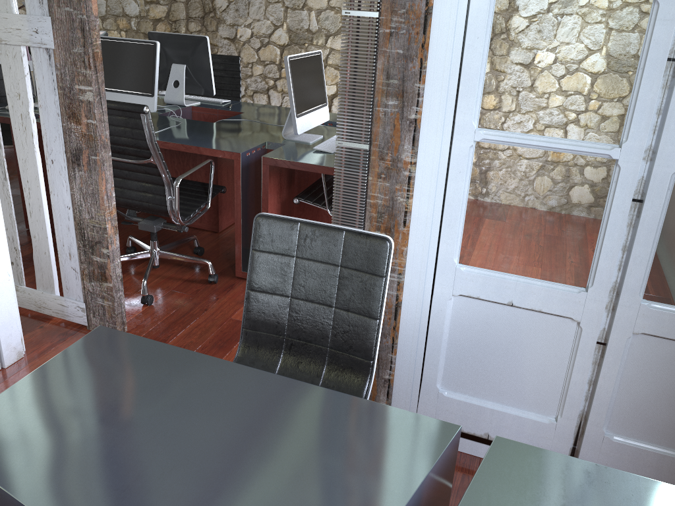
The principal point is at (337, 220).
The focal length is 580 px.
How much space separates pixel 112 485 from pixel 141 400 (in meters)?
0.24

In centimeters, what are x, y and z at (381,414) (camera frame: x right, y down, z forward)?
(10, 44, 132)

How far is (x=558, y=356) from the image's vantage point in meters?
1.90

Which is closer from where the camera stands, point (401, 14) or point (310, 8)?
point (401, 14)

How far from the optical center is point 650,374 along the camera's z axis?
1811 millimetres

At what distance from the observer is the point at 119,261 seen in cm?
261

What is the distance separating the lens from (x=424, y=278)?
1955mm

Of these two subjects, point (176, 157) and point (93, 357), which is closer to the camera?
point (93, 357)

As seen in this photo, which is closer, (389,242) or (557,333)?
(389,242)

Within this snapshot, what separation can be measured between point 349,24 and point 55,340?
1958 millimetres

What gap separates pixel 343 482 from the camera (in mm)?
1127

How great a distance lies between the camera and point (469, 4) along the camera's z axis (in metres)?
1.63

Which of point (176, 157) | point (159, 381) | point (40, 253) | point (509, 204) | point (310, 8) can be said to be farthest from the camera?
point (310, 8)

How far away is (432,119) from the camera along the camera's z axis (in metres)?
1.77

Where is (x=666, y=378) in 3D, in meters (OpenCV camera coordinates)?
(1.01, 0.49, 1.80)

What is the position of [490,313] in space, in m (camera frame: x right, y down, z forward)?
(0.51, 0.31, 1.93)

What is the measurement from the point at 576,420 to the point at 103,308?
6.60 ft

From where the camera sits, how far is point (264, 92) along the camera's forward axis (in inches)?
205

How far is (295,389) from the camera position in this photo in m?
1.38

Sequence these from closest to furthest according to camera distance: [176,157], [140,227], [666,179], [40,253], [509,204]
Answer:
[666,179] < [509,204] < [40,253] < [140,227] < [176,157]

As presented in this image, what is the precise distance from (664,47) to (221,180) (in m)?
2.82

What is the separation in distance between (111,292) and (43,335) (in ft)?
1.33

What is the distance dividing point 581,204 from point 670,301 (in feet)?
1.27
